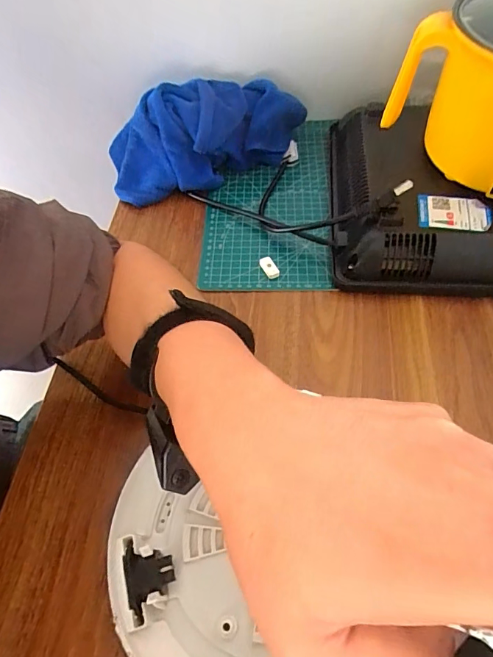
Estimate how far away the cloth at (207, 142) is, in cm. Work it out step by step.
Opposite edges: (110, 154), (306, 109)
Actual span ≈ 24.4 cm
Span in pixels = √((306 − 110)² + (154 − 109)²) = 201 px
Focal length ≈ 420 px
Depth = focal length × actual span / span in pixels = 420 × 24.4 / 201 = 51.0 cm
